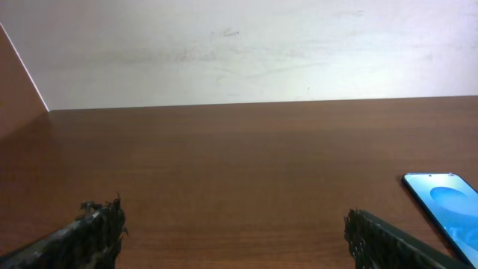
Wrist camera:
To line the gripper up with the phone, it needs to move 11 in to the right.
To be level with the phone, the gripper must still advance 7 in.
